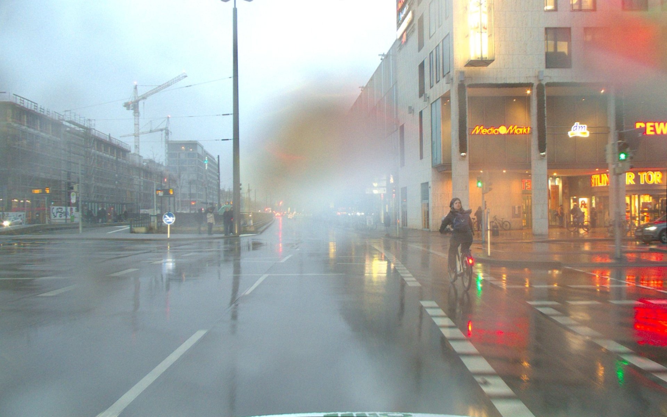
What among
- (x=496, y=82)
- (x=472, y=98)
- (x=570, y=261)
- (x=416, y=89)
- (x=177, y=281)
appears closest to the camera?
(x=570, y=261)

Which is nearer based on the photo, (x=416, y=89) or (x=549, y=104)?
(x=549, y=104)

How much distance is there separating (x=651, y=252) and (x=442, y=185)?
24639 millimetres

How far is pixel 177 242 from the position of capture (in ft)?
96.7

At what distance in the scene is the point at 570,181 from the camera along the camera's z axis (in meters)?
49.0

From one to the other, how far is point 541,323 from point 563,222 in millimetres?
41013

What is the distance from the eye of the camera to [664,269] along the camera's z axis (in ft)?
44.2

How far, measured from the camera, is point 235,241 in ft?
99.0

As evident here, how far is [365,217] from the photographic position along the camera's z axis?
1867 inches

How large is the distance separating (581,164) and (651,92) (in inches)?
260

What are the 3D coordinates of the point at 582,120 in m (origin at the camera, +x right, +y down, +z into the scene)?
(17.16, -5.67, 39.61)

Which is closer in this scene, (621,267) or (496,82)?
(621,267)

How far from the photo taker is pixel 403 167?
155 ft

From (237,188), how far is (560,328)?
98.7 feet

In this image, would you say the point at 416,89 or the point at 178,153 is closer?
the point at 178,153

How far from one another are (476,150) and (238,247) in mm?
17552

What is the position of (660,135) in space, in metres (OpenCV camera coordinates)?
(22.67, -4.65, 39.52)

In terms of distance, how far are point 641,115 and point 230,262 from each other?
30048mm

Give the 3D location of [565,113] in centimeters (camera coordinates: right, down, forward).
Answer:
(1600, -615, 3960)

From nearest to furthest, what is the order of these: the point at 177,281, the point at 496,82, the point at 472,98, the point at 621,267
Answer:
the point at 621,267, the point at 177,281, the point at 496,82, the point at 472,98

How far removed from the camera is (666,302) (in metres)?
9.07

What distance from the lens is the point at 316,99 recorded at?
4684 cm

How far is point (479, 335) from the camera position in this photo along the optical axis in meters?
10.1
